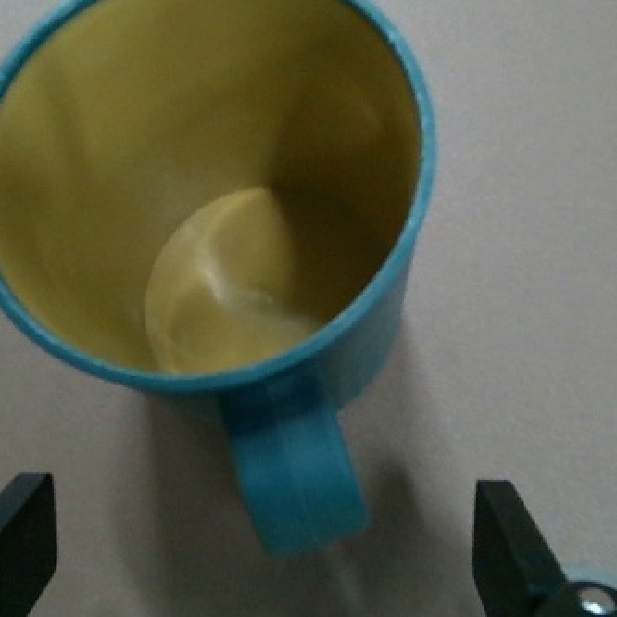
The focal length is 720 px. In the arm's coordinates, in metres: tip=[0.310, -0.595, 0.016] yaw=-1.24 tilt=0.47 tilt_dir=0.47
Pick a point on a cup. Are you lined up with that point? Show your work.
Cup: pixel (197, 169)
Spot straight below the gripper: (280, 520)
Offset right in the picture: about -0.020 m
Offset up in the picture: about 0.092 m
Picture right, in the arm's axes = (cos(yaw), sin(yaw)) = (cos(-1.24), sin(-1.24)) = (0.325, -0.946)
Picture up, in the arm's axes = (-sin(yaw), cos(yaw)) = (0.946, 0.325)
Move = offset right * picture right + offset up * picture up = -0.020 * (0.325, -0.946) + 0.092 * (0.946, 0.325) = (0.081, 0.049) m
New position = tip + move = (0.310, -0.595) + (0.081, 0.049) = (0.391, -0.546) m
Length of the move = sqrt(0.081^2 + 0.049^2) = 0.095 m
Lined up (within 0.02 m)? 0.095 >= 0.02, so no
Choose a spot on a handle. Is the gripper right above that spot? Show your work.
Handle: pixel (299, 484)
Spot straight below the gripper: (280, 520)
Offset right in the picture: about 0.013 m
Offset up in the picture: about 0.004 m
Picture right, in the arm's axes = (cos(yaw), sin(yaw)) = (cos(-1.24), sin(-1.24)) = (0.325, -0.946)
Picture up, in the arm's axes = (-sin(yaw), cos(yaw)) = (0.946, 0.325)
Move = offset right * picture right + offset up * picture up = 0.013 * (0.325, -0.946) + 0.004 * (0.946, 0.325) = (0.008, -0.011) m
New position = tip + move = (0.310, -0.595) + (0.008, -0.011) = (0.318, -0.606) m
Length of the move = sqrt(0.008^2 + (-0.011)^2) = 0.014 m
Lined up (within 0.02 m)? 0.014 < 0.02, so yes
